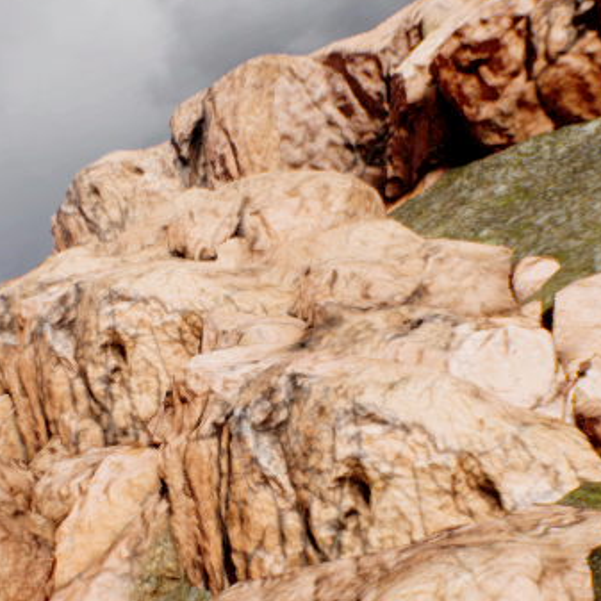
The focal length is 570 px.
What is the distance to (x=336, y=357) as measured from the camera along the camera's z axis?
24.9 meters

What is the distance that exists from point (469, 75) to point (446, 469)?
4658 centimetres

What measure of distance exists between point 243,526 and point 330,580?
16497 mm

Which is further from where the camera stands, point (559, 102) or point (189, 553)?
point (559, 102)

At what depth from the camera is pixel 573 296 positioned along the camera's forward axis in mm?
28654

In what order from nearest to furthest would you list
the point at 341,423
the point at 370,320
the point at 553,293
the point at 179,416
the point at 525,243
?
the point at 341,423 → the point at 179,416 → the point at 553,293 → the point at 370,320 → the point at 525,243

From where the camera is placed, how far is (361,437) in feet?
68.4

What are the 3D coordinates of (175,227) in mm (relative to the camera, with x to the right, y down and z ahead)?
(-13152, -7232, 59396)

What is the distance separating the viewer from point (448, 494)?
20.3 metres

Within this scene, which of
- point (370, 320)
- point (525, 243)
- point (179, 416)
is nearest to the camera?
point (179, 416)

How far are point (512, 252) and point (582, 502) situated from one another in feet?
71.5

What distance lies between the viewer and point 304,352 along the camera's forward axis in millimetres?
32299

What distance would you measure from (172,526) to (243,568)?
5.46 m

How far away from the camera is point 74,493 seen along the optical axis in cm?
3011

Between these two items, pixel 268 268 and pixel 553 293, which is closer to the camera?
pixel 553 293

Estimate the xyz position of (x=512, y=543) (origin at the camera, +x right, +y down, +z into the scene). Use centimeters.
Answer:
(222, 260, 610)

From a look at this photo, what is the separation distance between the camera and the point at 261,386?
961 inches

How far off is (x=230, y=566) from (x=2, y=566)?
10846 mm

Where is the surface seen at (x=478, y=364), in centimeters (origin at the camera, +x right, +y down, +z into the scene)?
(740, 292, 2539)

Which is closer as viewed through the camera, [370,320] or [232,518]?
[232,518]

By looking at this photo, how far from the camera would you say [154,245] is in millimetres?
63525

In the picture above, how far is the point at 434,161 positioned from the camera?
209 ft

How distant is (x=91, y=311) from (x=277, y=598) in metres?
39.1
